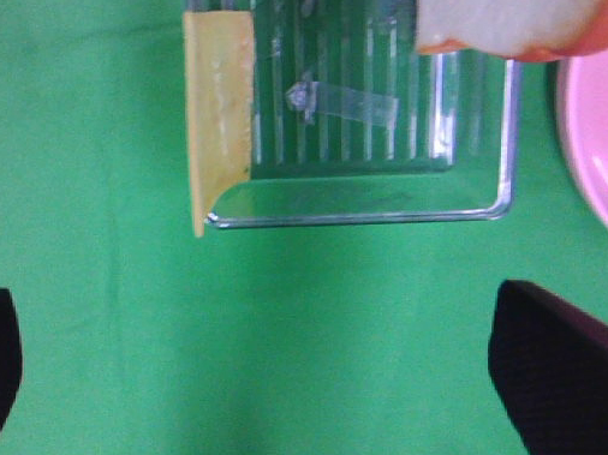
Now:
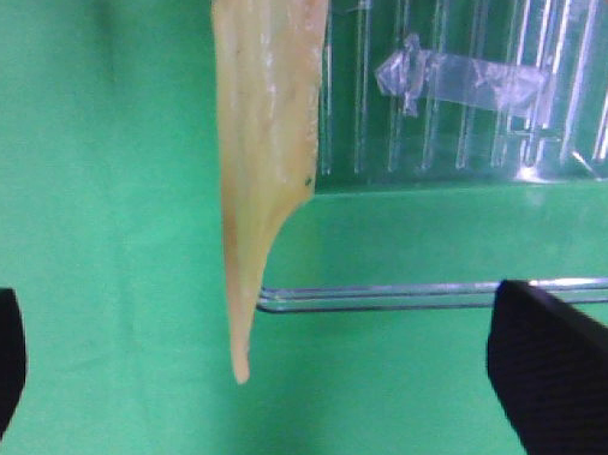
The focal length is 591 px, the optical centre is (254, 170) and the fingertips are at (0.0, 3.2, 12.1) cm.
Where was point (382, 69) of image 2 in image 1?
[289, 93]
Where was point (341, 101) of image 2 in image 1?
[266, 115]
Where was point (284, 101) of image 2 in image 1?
[228, 107]
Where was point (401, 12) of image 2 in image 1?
[299, 59]
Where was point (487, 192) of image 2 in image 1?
[365, 178]
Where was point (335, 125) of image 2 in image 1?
[263, 131]
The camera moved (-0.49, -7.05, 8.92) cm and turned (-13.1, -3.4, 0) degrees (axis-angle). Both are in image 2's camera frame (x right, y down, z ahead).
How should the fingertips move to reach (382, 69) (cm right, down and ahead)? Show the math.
Same point in image 1: (289, 93)
Lens distortion: small
Without the rotation = (289, 93) rotated by (13.1, 3.4, 0) degrees = (328, -52)
Disparity in y = -52 - 69 = -121 px
Pixels from centre = -52 - 170 = -222 px
Depth = (focal length · move down - pixels from centre · move ahead) / disparity = (591 · (-7.05) - (-222) · 8.92) / (-121) = (-4166.55 - (-1980.24)) / (-121) = -2186.31 / (-121) = 18.1 cm
Right of the camera = (x - centre x) · depth / focal length = (382 - 254) · 18.1 / 591 = 3.9 cm
Down from the camera = (y - centre y) · depth / focal length = (69 - 170) · 18.1 / 591 = -3.1 cm
From the fingertips = (right, down, depth) - fingertips = (3.9, -3.1, 18.1) - (0.0, 3.2, 12.1) = (3.9, -6.3, 6.0) cm
Between the fingers? no
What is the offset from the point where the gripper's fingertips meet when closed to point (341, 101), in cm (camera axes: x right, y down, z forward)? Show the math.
Same point in image 1: (266, 115)
Lens distortion: small
Without the rotation = (266, 115) rotated by (13.1, 3.4, 0) degrees = (303, -27)
Disparity in y = -27 - 101 = -128 px
Pixels from centre = -27 - 170 = -197 px
Depth = (focal length · move down - pixels from centre · move ahead) / disparity = (591 · (-7.05) - (-197) · 8.92) / (-128) = (-4166.55 - (-1757.24)) / (-128) = -2409.31 / (-128) = 18.8 cm
Right of the camera = (x - centre x) · depth / focal length = (341 - 254) · 18.8 / 591 = 2.8 cm
Down from the camera = (y - centre y) · depth / focal length = (101 - 170) · 18.8 / 591 = -2.2 cm
From the fingertips = (right, down, depth) - fingertips = (2.8, -2.2, 18.8) - (0.0, 3.2, 12.1) = (2.8, -5.4, 6.7) cm
Between the fingers? no
